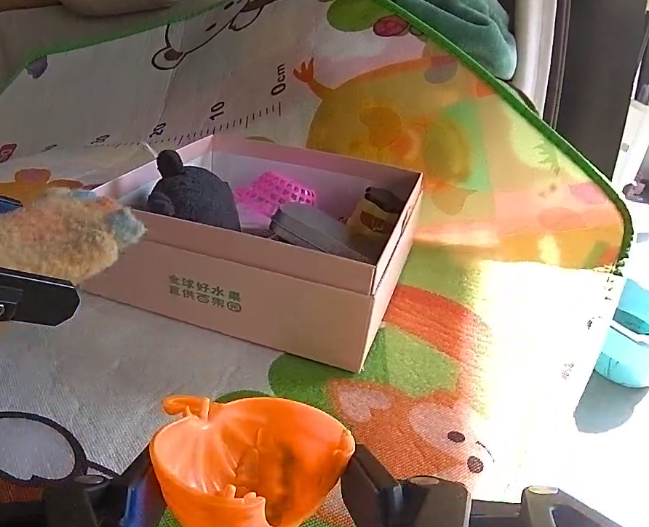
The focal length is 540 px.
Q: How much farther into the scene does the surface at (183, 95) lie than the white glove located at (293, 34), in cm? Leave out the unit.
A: not found
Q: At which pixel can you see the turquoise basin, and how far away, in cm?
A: (641, 342), 112.2 cm
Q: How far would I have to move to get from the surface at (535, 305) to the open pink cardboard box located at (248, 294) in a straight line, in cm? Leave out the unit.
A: 21.7
